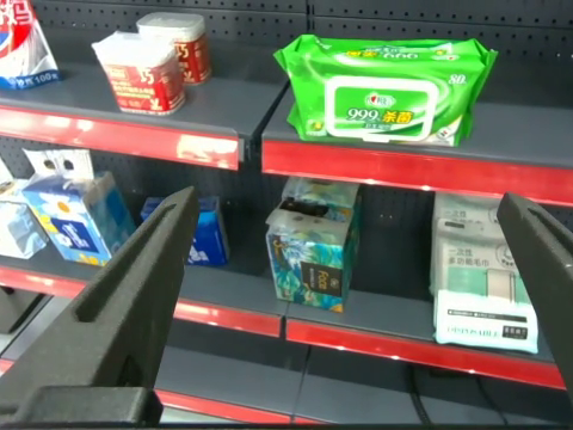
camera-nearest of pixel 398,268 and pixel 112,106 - pixel 112,106
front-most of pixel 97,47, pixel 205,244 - pixel 97,47
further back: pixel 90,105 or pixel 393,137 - pixel 90,105
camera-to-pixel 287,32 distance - 67 cm
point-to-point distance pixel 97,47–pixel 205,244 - 40 cm
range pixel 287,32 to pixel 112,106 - 31 cm
